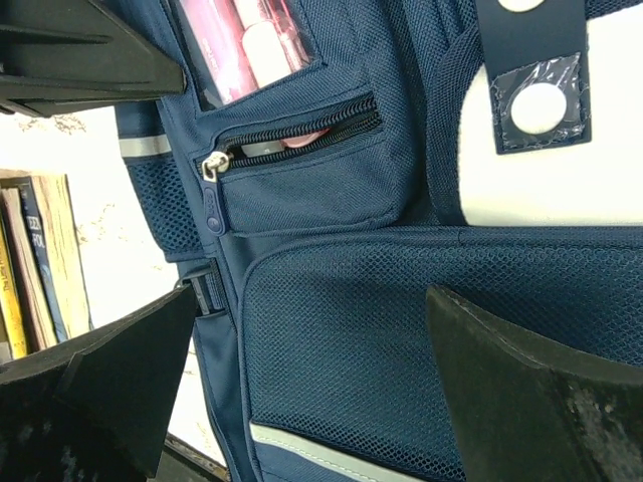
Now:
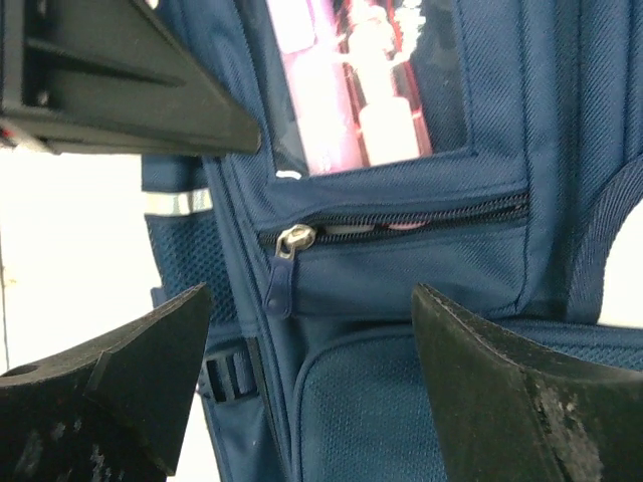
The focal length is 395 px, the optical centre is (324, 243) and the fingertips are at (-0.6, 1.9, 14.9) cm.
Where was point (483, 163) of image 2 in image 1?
[333, 72]
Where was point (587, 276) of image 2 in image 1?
[439, 174]
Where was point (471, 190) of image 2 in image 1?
[327, 100]
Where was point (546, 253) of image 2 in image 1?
[405, 156]
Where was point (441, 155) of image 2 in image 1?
[302, 70]
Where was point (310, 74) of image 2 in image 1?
[201, 14]
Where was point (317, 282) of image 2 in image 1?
[240, 201]
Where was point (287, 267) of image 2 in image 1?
[212, 189]
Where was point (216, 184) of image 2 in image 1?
[167, 125]
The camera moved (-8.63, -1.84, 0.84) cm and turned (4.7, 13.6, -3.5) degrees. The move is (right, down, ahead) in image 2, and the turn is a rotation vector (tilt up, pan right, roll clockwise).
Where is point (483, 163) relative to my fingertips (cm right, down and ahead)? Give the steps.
In image 1: (333, 72)
Lens distortion: small
Corrected for the turn = (333, 72) rotated by (-4.7, -13.6, 3.5) degrees = (249, 104)
Shift in x = 249 - 483 = -234 px
Pixels from centre = 249 - 324 = -75 px
Depth = (focal length × move right - pixels from centre × move ahead) / shift = (395 × (-8.63) - (-75) × 0.84) / (-234) = (-3408.85 - (-63)) / (-234) = -3345.85 / (-234) = 14.3 cm
Right of the camera = (x - centre x) × depth / focal length = (483 - 324) × 14.3 / 395 = 5.8 cm
Down from the camera = (y - centre y) × depth / focal length = (163 - 243) × 14.3 / 395 = -2.9 cm
Offset = (right, down, depth) - fingertips = (5.8, -2.9, 14.3) - (-0.6, 1.9, 14.9) = (6.4, -4.8, -0.6) cm
Between the fingers? no
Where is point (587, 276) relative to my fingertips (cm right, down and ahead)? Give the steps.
In image 1: (439, 174)
Lens distortion: small
Corrected for the turn = (439, 174) rotated by (-4.7, -13.6, 3.5) degrees = (344, 213)
Shift in x = 344 - 587 = -243 px
Pixels from centre = 344 - 324 = 20 px
Depth = (focal length × move right - pixels from centre × move ahead) / shift = (395 × (-8.63) - 20 × 0.84) / (-243) = (-3408.85 - 16.8) / (-243) = -3425.65 / (-243) = 14.1 cm
Right of the camera = (x - centre x) × depth / focal length = (587 - 324) × 14.1 / 395 = 9.4 cm
Down from the camera = (y - centre y) × depth / focal length = (276 - 243) × 14.1 / 395 = 1.2 cm
Offset = (right, down, depth) - fingertips = (9.4, 1.2, 14.1) - (-0.6, 1.9, 14.9) = (10.0, -0.7, -0.8) cm
Between the fingers? no
